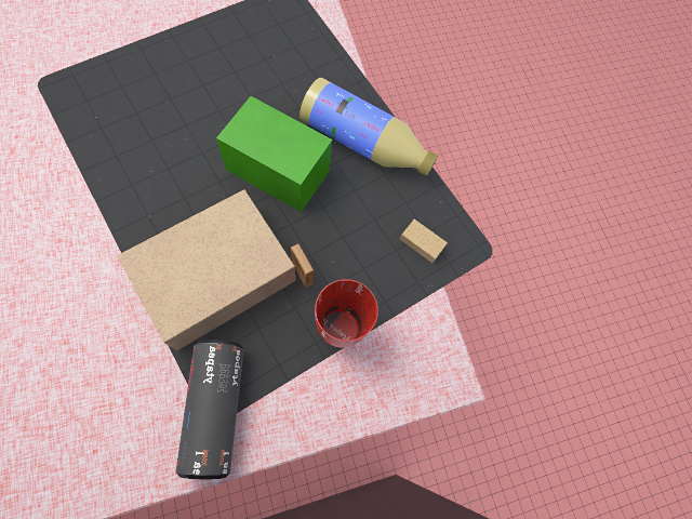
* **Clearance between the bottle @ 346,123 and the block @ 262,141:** 0.032 m
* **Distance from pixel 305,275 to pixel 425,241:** 0.162 m
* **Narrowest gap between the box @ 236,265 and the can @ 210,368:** 0.011 m
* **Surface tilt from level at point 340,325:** 0 deg
